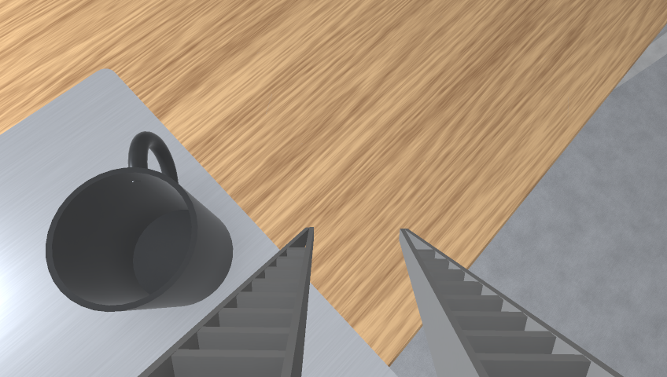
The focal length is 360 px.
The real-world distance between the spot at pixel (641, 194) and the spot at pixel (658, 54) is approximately 446 millimetres.
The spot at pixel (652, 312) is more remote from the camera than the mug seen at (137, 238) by 830 millimetres.
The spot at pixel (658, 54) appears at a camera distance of 1120 millimetres.
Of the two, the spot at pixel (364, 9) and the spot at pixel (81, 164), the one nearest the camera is the spot at pixel (81, 164).
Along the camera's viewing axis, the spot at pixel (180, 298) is 206 millimetres out.
